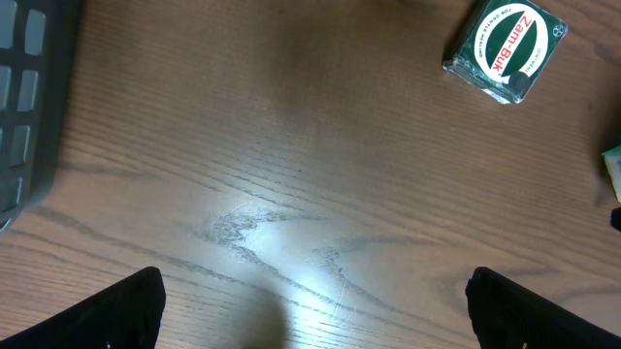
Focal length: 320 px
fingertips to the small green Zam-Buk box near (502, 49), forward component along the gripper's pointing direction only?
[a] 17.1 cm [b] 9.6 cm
[a] 17.1 cm
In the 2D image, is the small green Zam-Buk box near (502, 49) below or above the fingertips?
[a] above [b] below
[a] above
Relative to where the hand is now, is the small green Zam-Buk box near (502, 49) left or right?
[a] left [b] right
[b] right
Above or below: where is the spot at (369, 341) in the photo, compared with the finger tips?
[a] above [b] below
[b] below
